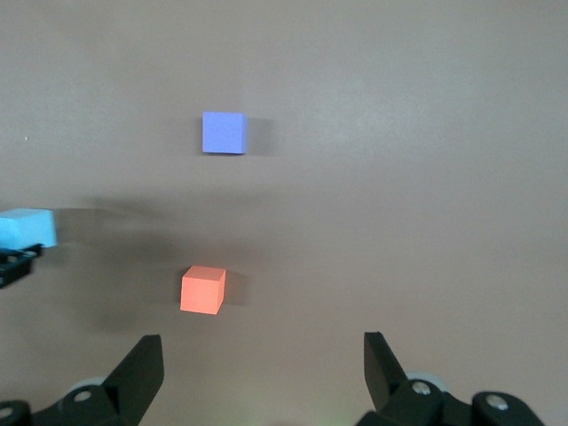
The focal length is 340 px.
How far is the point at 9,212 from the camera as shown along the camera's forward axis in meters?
0.566

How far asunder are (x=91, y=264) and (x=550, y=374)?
88.6 cm

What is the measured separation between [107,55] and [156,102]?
106mm

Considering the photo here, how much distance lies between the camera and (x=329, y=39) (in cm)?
54.1

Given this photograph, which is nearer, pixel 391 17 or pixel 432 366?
pixel 391 17

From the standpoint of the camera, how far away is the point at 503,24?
0.530 m

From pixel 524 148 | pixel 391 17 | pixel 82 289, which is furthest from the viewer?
pixel 82 289

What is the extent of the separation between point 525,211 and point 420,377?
362mm

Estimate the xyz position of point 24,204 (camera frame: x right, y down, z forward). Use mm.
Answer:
(-467, -18, 606)

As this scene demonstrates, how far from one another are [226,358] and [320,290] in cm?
22.8

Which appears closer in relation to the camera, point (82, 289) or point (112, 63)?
point (112, 63)

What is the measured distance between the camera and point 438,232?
1.964ft

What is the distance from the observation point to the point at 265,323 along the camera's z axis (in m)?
0.641

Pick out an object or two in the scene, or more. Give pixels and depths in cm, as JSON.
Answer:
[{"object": "blue block", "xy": [27, 227], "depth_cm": 52.8}, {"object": "orange block", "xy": [202, 289], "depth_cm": 56.3}]

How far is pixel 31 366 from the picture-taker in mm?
671

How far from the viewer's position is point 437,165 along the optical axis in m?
0.576

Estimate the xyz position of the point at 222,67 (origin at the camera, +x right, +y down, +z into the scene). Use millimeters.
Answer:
(-103, -237, 553)

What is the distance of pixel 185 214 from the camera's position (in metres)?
0.604
